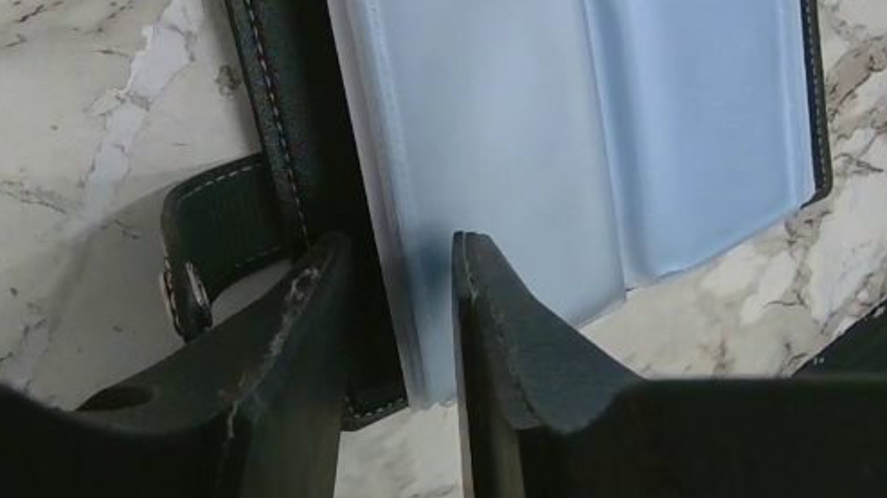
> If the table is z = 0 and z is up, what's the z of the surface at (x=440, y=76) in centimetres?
1.5cm.
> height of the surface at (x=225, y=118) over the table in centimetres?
0.0cm.
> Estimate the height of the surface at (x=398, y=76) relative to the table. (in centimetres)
1.6cm.
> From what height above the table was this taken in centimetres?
14.1cm.
